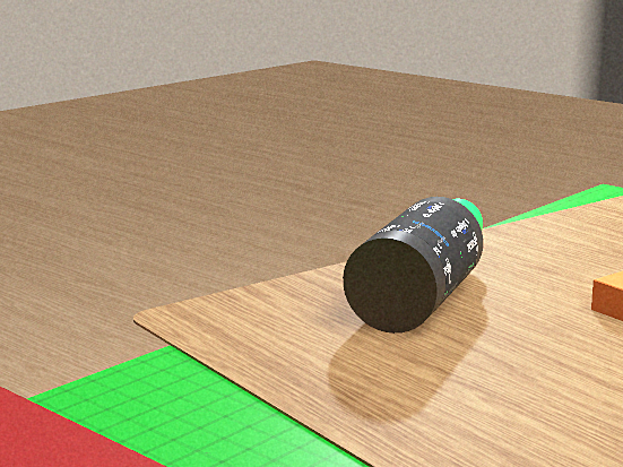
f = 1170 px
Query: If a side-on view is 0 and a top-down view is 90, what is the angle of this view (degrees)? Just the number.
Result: 17
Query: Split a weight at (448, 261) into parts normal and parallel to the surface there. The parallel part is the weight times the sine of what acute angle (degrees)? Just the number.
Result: 70
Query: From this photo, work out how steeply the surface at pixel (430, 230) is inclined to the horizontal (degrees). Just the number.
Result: 27
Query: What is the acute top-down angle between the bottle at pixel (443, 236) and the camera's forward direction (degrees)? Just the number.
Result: 24
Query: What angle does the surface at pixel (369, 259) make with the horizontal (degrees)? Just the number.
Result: 90
